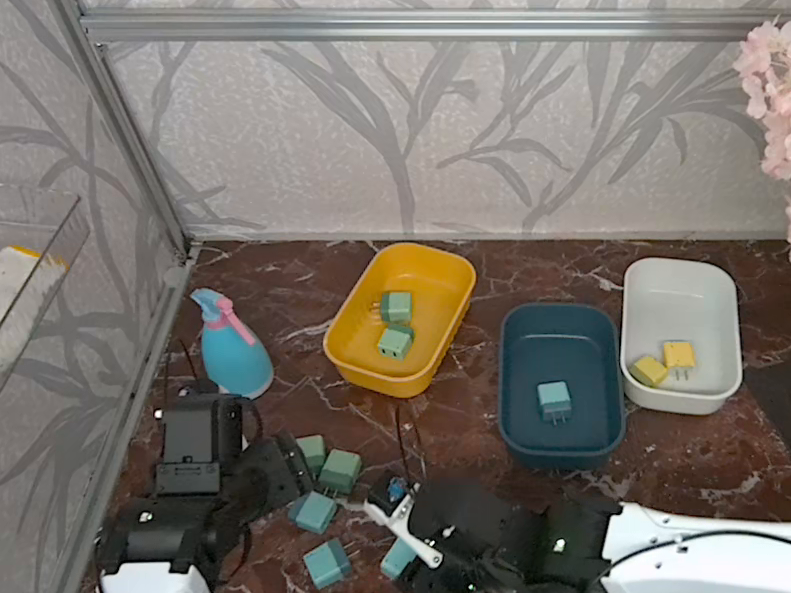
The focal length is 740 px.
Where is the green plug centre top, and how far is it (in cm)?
(394, 342), 106.4 cm
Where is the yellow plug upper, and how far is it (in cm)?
(680, 357), 105.1 cm
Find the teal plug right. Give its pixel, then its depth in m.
(554, 400), 0.999 m
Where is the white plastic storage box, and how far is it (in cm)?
(663, 302), 109.5 cm
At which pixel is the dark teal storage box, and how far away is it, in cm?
(561, 377), 102.0 cm
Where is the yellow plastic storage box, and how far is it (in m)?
(390, 334), 1.080 m
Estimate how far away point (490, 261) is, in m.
1.208
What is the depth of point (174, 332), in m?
1.111
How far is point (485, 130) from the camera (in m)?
1.120
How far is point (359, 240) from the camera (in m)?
1.235
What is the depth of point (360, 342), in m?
1.084
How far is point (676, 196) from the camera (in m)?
1.223
